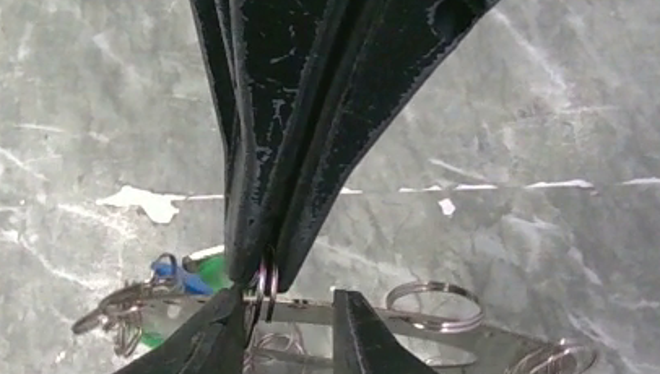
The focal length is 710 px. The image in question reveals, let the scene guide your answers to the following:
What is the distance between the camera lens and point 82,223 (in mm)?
311

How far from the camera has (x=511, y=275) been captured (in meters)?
0.292

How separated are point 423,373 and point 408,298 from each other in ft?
0.650

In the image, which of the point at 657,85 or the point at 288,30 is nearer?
the point at 288,30

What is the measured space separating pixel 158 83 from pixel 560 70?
0.186 metres

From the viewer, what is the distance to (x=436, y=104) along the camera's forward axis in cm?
32.3

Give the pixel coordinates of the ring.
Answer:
(262, 290)

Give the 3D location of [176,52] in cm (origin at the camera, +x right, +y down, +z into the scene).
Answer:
(-7.4, -6.4, 34.1)

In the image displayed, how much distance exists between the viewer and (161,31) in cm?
34.6

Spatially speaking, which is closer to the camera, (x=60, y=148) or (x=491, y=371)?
(x=491, y=371)

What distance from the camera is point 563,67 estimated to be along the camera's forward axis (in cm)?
32.7

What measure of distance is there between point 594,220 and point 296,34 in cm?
22.7

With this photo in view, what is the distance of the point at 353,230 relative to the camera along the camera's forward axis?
0.994ft

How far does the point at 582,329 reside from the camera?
0.283 m

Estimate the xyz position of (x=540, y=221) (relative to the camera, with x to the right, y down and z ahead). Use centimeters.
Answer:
(8.9, 1.5, 30.0)

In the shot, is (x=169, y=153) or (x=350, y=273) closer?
(x=350, y=273)

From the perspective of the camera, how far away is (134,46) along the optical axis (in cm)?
34.4

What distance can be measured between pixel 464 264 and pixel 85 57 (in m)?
0.205
